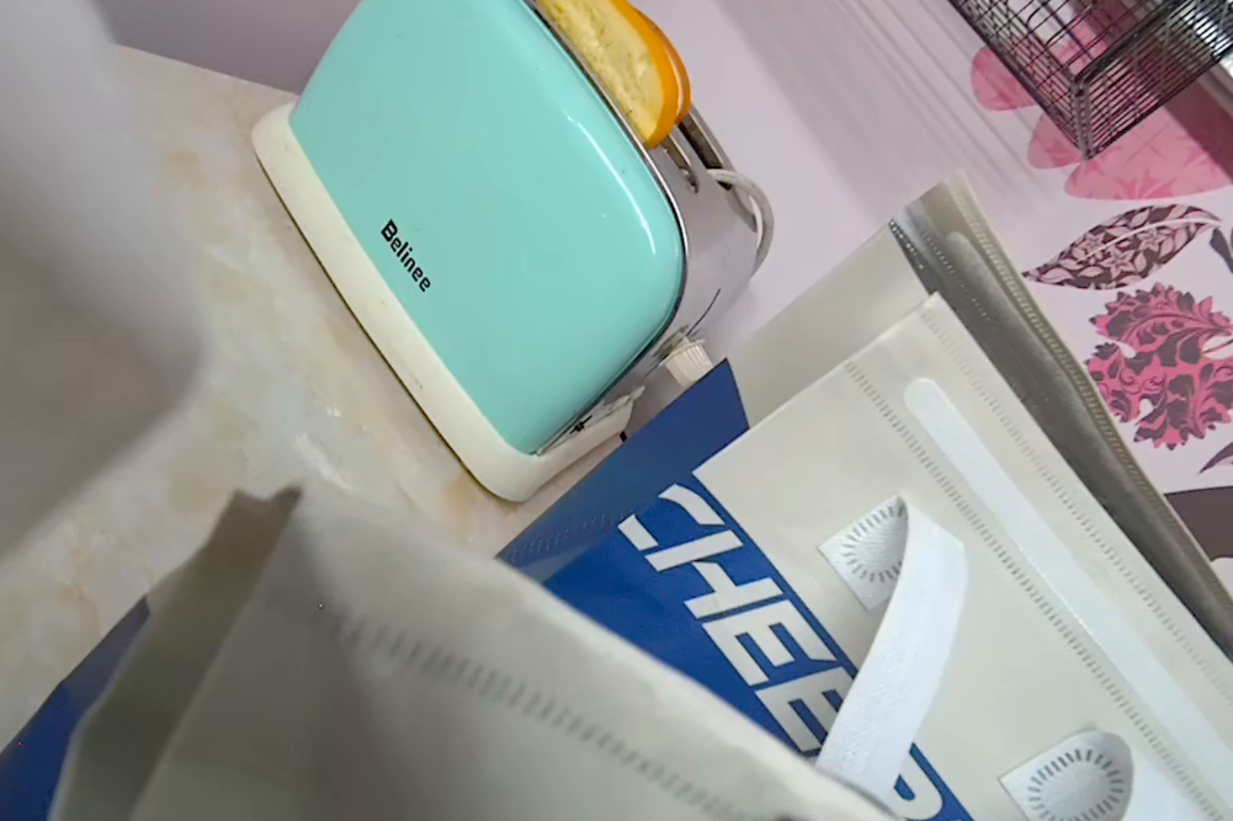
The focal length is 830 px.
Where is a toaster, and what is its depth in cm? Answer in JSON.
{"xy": [536, 256], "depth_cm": 43.8}
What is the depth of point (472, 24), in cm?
43.2
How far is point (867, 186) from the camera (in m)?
0.571
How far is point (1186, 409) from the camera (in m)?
0.470
